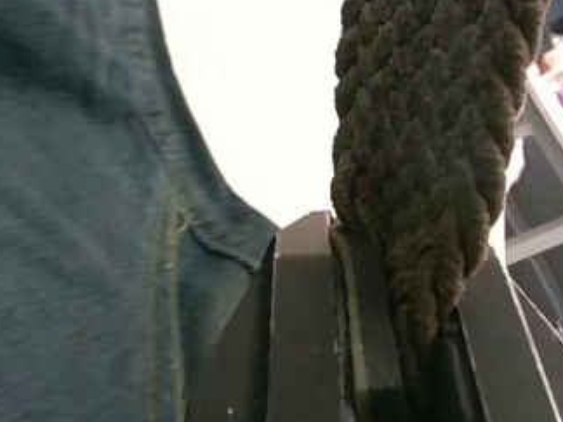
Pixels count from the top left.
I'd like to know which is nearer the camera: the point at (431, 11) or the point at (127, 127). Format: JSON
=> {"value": "point at (431, 11)"}
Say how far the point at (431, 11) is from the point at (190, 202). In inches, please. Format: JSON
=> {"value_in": 7.6}
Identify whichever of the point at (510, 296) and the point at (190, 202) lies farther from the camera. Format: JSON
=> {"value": "point at (190, 202)"}
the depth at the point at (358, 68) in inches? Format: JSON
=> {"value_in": 3.0}
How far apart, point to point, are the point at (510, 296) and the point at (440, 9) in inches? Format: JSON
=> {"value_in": 1.2}
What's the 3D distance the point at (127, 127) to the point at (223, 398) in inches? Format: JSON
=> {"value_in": 7.7}
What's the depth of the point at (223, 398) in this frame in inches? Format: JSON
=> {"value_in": 2.5}
